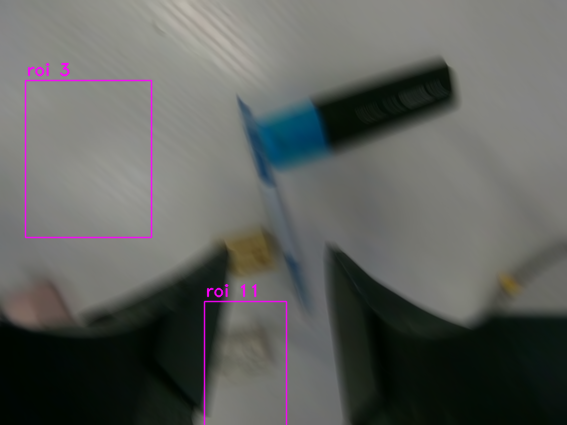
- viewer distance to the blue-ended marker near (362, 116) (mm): 179
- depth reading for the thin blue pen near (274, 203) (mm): 206
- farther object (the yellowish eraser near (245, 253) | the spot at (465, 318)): spot at (465, 318)
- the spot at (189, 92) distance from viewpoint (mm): 184
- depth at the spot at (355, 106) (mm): 178
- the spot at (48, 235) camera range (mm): 205
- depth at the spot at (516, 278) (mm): 232
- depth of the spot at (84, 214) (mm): 202
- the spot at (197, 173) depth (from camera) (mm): 198
